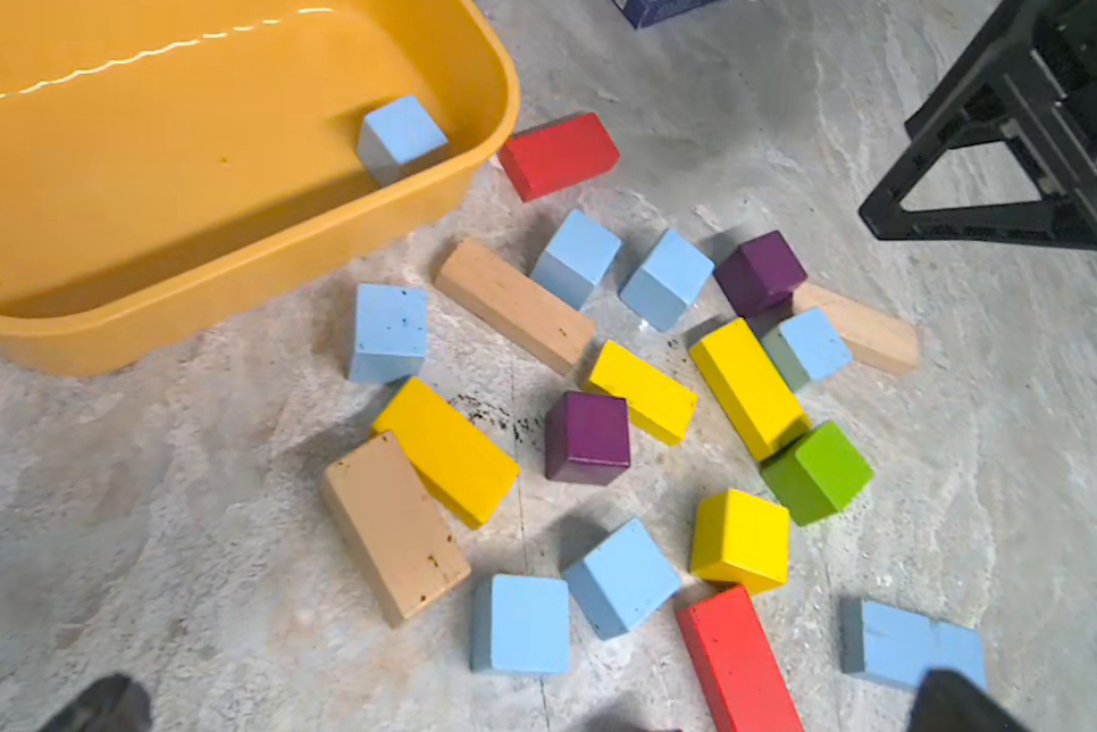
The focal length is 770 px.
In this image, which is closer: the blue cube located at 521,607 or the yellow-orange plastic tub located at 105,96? the blue cube
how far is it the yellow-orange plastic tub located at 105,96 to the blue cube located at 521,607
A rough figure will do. 11 inches
